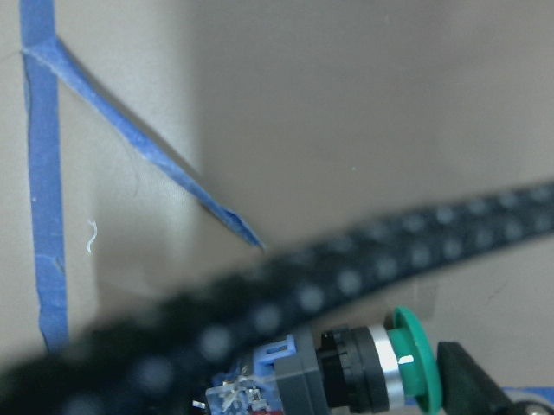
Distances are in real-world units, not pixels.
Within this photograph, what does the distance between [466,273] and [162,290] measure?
12.1cm

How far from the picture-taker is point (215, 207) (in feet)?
0.475

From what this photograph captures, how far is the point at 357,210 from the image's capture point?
15.1 centimetres

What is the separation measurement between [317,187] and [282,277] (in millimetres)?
36

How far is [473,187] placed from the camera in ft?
0.505

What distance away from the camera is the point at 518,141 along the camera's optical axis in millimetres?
151

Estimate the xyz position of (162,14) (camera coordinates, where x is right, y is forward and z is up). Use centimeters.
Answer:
(-3.7, 12.6, 6.2)

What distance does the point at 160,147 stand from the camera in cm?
13.7

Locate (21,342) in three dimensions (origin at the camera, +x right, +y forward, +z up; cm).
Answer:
(-9.6, 14.9, -5.0)

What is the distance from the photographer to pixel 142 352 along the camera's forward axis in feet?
0.426

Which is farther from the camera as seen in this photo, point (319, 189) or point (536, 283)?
point (536, 283)

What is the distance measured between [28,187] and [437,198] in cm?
14.6

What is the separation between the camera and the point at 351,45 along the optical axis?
0.135 meters

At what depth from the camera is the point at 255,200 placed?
0.478 ft

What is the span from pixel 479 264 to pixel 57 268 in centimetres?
16.2

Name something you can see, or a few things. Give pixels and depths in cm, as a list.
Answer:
- green button (407, 373): 13.4 cm

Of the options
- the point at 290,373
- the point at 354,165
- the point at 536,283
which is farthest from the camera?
the point at 536,283
